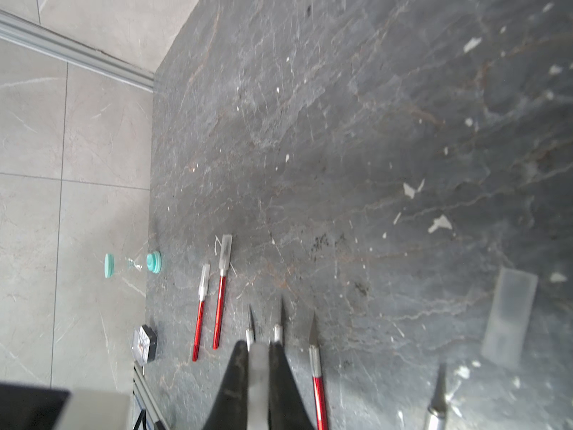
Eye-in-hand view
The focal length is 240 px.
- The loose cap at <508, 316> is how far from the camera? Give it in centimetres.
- 13 centimetres.
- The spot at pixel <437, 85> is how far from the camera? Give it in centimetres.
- 15 centimetres.
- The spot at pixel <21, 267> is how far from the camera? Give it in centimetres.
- 45 centimetres.
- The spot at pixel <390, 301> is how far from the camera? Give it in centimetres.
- 16 centimetres.
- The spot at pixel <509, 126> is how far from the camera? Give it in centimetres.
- 13 centimetres.
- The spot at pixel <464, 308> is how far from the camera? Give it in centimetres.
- 14 centimetres.
